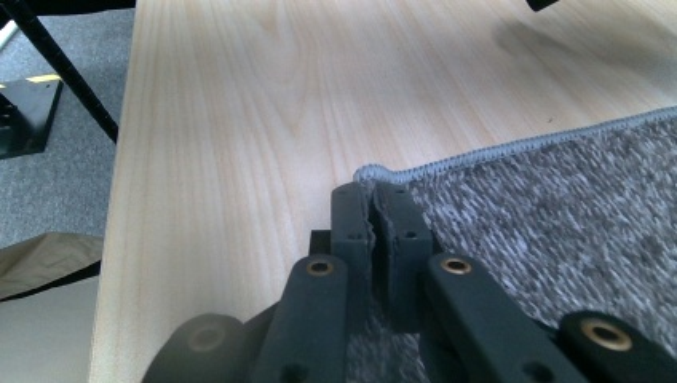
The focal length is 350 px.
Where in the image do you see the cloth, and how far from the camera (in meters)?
[561, 216], 0.098 meters

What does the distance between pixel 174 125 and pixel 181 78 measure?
0.030 m

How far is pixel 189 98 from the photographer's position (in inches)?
6.12

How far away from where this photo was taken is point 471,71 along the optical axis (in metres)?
0.162

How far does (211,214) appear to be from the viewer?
12.3 cm

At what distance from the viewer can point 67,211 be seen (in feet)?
2.951

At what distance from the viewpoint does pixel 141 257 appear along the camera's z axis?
0.377 feet

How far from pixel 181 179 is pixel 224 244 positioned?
0.035 m

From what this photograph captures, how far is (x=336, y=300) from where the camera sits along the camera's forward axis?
62mm

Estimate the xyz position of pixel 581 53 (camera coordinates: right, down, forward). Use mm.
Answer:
(120, -68, 168)

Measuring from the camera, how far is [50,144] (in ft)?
3.365

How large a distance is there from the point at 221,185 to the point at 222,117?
3.6cm

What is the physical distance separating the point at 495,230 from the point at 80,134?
1.270m

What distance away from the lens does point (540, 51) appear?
0.169 metres

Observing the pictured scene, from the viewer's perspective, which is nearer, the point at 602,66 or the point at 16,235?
the point at 602,66

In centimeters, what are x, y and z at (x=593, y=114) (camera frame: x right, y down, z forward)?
(10.8, -3.3, 14.5)

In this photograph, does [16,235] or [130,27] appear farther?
[130,27]

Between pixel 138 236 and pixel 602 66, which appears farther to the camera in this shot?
pixel 602 66
